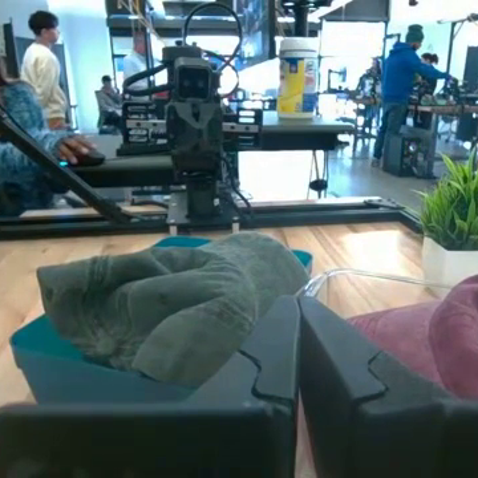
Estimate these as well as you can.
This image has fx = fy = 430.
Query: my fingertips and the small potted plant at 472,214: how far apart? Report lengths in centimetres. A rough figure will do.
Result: 43
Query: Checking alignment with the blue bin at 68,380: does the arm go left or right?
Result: left
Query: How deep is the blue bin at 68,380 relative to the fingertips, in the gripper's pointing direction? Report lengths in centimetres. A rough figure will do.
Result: 14
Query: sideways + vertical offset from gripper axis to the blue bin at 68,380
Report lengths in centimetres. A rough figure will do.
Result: left 14, down 13
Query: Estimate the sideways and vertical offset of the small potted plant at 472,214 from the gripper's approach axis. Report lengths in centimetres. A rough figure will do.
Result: right 22, down 8
